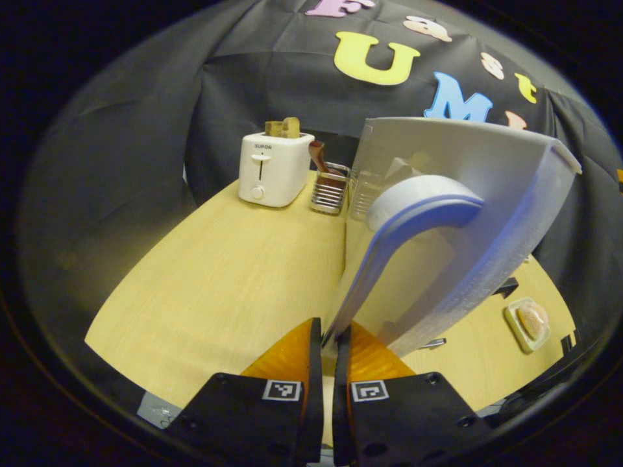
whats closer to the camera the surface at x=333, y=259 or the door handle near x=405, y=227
the door handle near x=405, y=227
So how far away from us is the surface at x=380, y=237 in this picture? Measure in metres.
~0.062 metres
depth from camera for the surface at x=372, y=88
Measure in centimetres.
~60.1 centimetres
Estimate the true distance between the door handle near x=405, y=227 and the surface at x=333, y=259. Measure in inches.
~11.4 inches
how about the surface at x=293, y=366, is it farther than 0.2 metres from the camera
no
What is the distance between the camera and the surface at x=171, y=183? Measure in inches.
~24.7 inches
